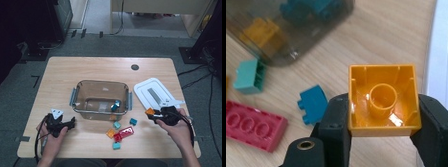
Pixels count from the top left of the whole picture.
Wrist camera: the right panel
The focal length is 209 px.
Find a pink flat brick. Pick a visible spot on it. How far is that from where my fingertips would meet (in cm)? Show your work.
Where the fingertips would meet: at (381, 110), depth ≈ 11.2 cm
Pink flat brick: at (247, 127), depth ≈ 18.7 cm
Forward = object depth − fingertip depth = 18.7 − 11.2 = 7.5 cm
Right of the fingertips ≈ -11.5 cm
Down from the fingertips ≈ 1.9 cm
Total distance = √(forward² + right² + down²) = √(7.5² + (-11.5)² + 1.9²) = 13.9 cm
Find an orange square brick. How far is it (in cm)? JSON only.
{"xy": [383, 99], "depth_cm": 10.7}
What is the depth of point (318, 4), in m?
0.188
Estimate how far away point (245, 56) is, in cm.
23.4
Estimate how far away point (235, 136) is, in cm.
18.4
